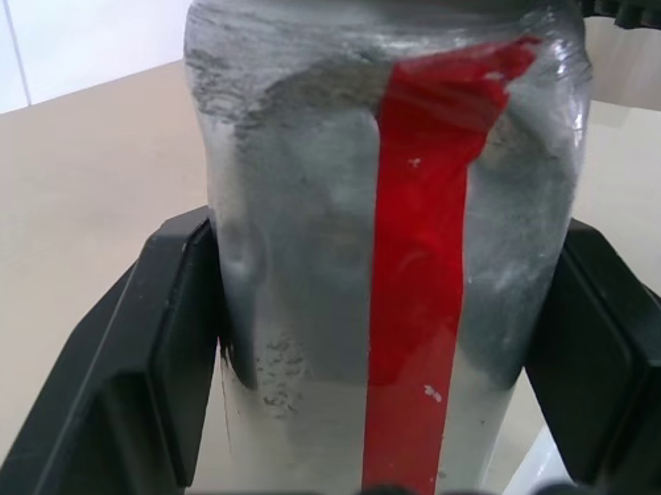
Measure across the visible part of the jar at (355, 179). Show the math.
Actual size ~ 4.6 cm
Endpoints: (209, 191), (581, 163)
Size in pixels = sqrt((581 - 209)**2 + (191 - 163)**2) = 373 px
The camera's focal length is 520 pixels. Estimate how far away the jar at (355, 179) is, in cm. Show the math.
Distance = focal length * actual size / size in pixels = 520 * 4.6 / 373 = 6.4 cm
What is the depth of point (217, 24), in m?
0.06
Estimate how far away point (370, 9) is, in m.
0.06
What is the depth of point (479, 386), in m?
0.07
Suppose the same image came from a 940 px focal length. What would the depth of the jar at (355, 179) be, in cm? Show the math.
Distance = focal length * actual size / size in pixels = 940 * 4.6 / 373 = 11.6 cm
